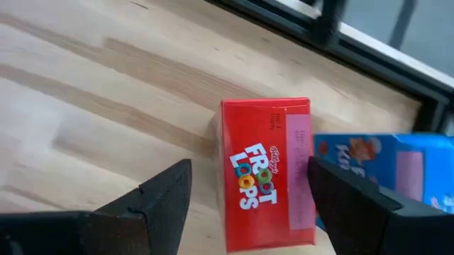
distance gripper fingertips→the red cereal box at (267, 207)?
Roughly 2 cm.
